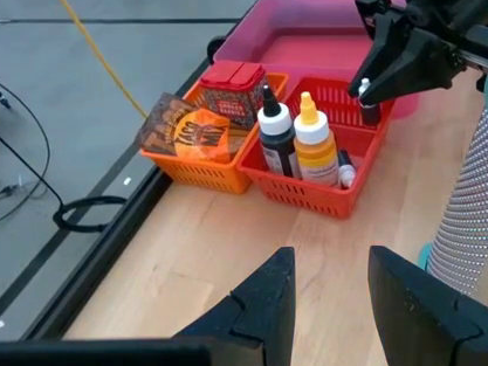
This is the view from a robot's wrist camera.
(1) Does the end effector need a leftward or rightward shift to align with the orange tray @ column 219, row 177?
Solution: Left.
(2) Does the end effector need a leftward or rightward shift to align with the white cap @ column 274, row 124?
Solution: Left.
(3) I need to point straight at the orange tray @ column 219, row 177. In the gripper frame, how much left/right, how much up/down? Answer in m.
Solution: Left by 0.085 m and down by 0.058 m.
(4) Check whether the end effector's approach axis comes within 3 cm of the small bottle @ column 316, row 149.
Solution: Yep.
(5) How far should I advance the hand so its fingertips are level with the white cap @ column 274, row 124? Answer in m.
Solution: 0.217 m.
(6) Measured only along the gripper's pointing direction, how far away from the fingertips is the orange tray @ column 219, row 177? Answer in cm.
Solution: 26.2 cm.
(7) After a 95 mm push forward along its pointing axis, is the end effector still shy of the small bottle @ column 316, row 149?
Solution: Yep.
